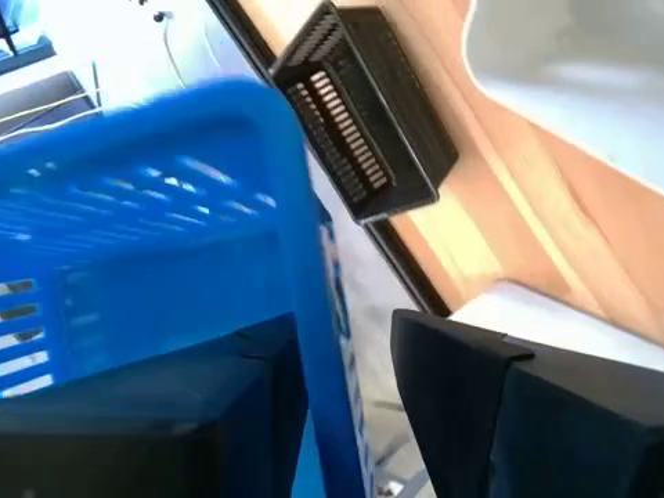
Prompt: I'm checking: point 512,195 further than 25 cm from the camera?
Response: yes

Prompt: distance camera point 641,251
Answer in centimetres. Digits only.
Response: 28.0

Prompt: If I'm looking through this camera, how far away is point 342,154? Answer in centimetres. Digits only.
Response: 41.8

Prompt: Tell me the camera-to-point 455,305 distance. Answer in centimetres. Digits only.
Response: 45.0

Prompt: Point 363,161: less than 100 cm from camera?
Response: yes

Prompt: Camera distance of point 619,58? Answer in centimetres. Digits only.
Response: 22.8

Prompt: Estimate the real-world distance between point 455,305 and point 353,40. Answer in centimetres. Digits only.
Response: 26.6

